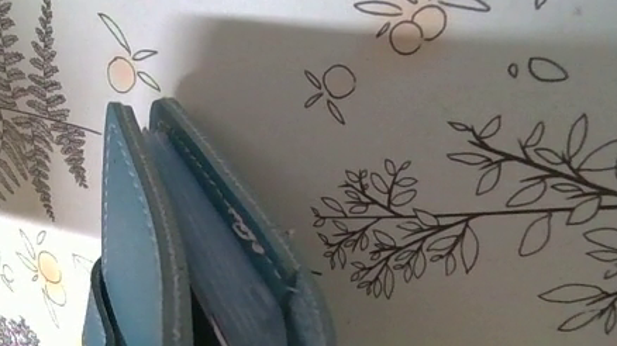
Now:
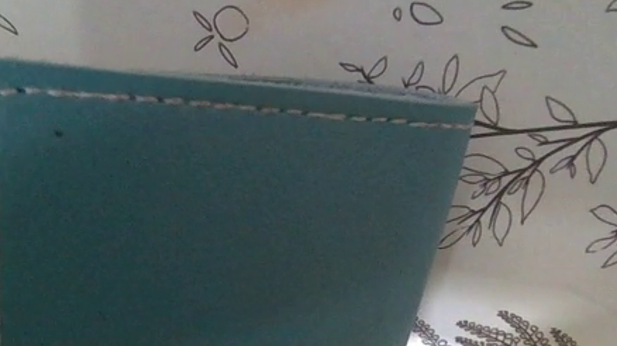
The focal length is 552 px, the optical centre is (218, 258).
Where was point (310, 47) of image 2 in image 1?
[417, 105]
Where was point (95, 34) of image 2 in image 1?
[220, 91]
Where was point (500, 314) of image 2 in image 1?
out of view
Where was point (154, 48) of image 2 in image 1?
[269, 104]
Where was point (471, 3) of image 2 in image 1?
[604, 57]
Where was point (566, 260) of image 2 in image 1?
out of view
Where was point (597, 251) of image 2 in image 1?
out of view
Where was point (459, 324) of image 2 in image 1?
out of view
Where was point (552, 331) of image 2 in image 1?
out of view
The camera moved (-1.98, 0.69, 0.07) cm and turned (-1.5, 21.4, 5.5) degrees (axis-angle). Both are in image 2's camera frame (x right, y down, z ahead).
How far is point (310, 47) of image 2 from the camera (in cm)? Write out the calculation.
Match in image 1: (417, 105)
Lens distortion: small
Corrected for the turn = (417, 105) rotated by (1.5, -21.4, -5.5) degrees = (189, 90)
Parallax in x = 189 - 310 = -121 px
Pixels from centre = 189 - 218 = -29 px
Depth = (focal length × move right - pixels from centre × move ahead) / parallax = (552 × (-1.98) - (-29) × 0.07) / (-121) = (-1092.96 - (-2.03)) / (-121) = -1090.93 / (-121) = 9.0 cm
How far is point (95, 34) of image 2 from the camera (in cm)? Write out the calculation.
Match in image 1: (220, 91)
Lens distortion: small
Corrected for the turn = (220, 91) rotated by (1.5, -21.4, -5.5) degrees = (-16, 72)
Parallax in x = -16 - 95 = -111 px
Pixels from centre = -16 - 218 = -234 px
Depth = (focal length × move right - pixels from centre × move ahead) / parallax = (552 × (-1.98) - (-234) × 0.07) / (-111) = (-1092.96 - (-16.38)) / (-111) = -1076.58 / (-111) = 9.7 cm
